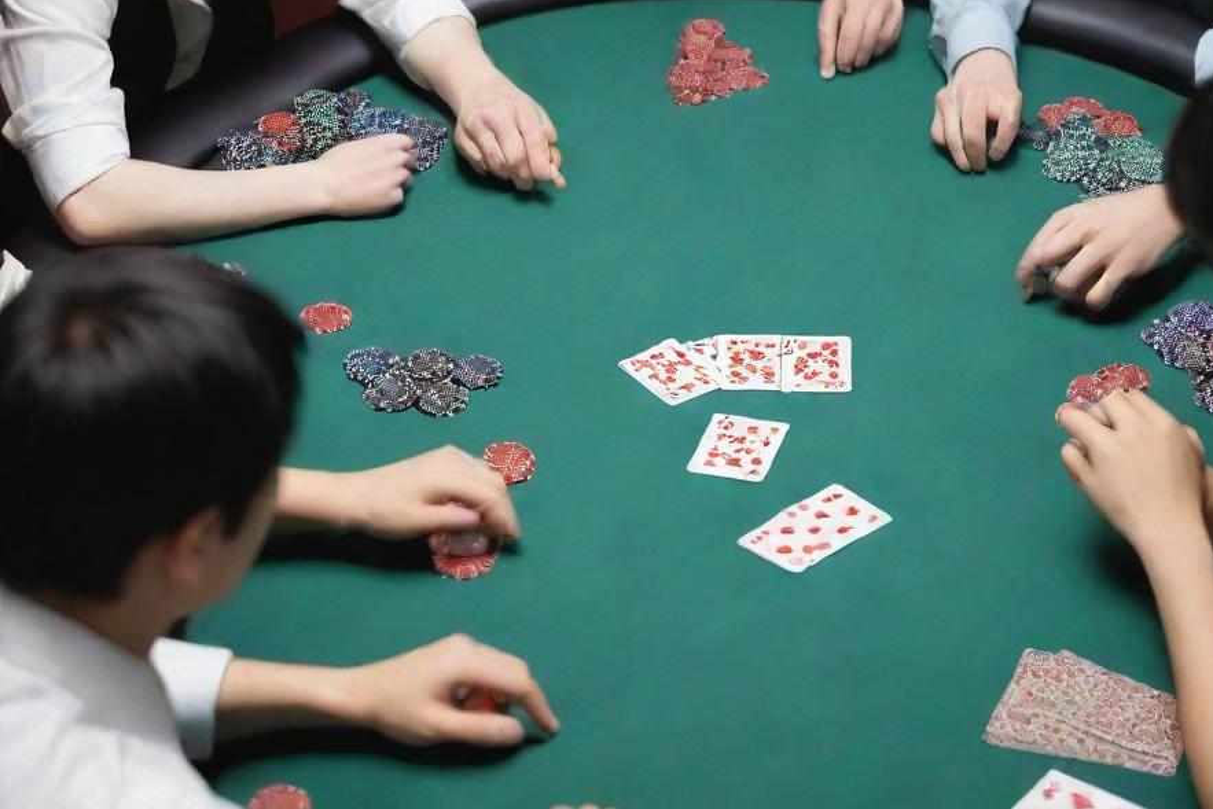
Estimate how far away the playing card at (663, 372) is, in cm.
195.4
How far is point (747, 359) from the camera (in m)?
1.961
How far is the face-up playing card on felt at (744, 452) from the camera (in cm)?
184.0
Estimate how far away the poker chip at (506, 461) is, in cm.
181.6
